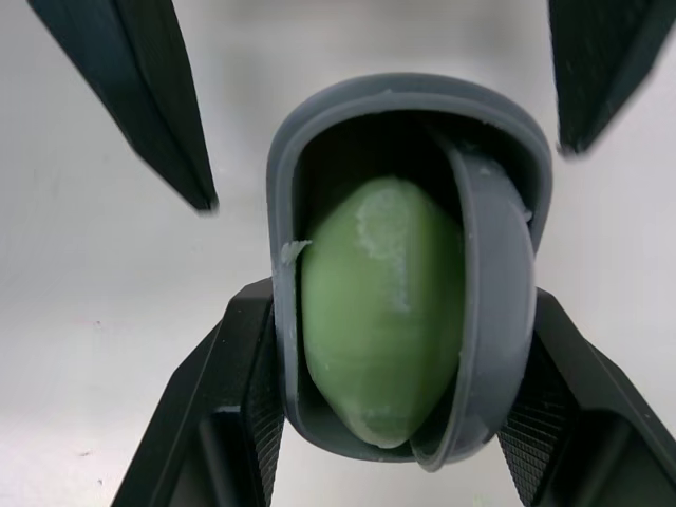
From the viewpoint of this photo, the spot at (581, 47) is 7 centimeters away.
Along the camera's viewing axis, the spot at (395, 319) is 6 centimeters out.
The spot at (505, 107) lies at roughly 6 centimeters from the camera.
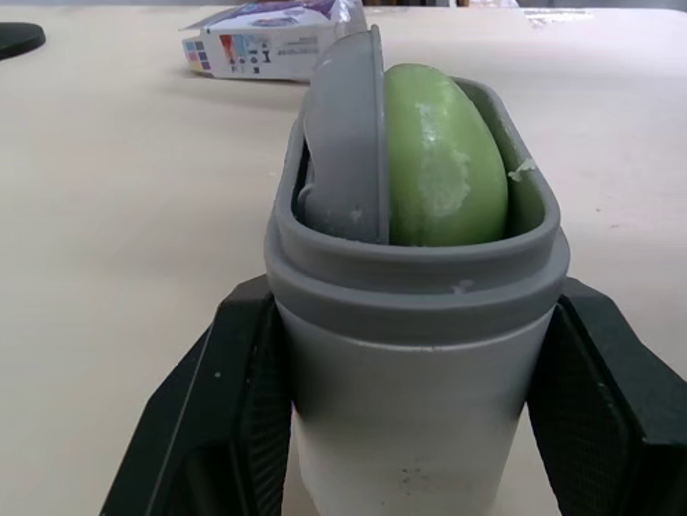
From the viewpoint of this photo, the spot at (345, 75) is 8 centimeters away.
Along the camera's viewing axis, the spot at (231, 62) is 37 centimeters out.
The spot at (218, 77) lies at roughly 39 centimeters from the camera.
